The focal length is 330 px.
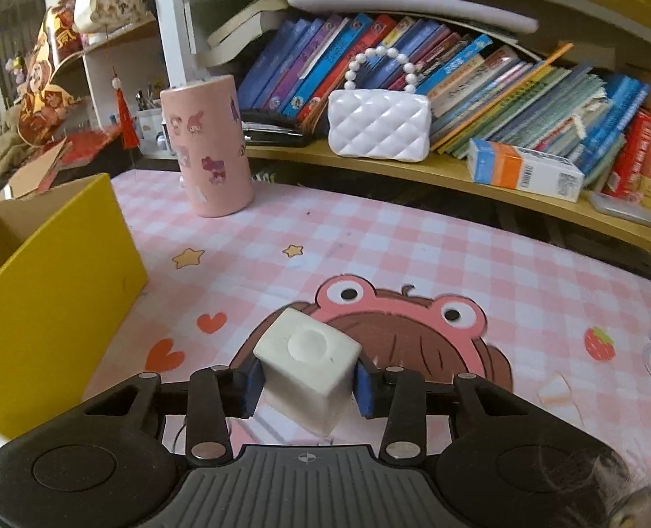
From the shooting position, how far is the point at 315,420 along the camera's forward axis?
12.0 cm

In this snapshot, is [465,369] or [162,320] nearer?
[465,369]

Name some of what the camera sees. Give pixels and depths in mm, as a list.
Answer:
- cream cube (306,366): 113 mm
- orange-and-white carton (520,172): 315 mm
- pink sticker-covered cylinder (206,149): 325 mm
- mat (406,247): 315 mm
- white quilted purse (379,118): 354 mm

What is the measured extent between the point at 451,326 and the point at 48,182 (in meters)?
0.720

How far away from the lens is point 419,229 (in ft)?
1.114

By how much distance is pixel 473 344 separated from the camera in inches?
8.73

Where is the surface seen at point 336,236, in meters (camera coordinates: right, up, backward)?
(0.011, 0.028, -0.334)

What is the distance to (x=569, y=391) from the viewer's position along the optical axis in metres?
0.179

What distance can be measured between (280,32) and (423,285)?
1.315 ft

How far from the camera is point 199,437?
0.058 meters

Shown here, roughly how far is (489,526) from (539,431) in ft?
0.099

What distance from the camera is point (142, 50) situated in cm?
65.0

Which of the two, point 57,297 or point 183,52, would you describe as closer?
point 57,297

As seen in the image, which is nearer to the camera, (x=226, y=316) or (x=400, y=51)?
(x=226, y=316)

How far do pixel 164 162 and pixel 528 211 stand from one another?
0.653 meters

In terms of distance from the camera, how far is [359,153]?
1.259 feet

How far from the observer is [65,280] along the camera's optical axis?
18.1 centimetres

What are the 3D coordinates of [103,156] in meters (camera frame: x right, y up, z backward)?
(-0.429, 0.216, -0.517)
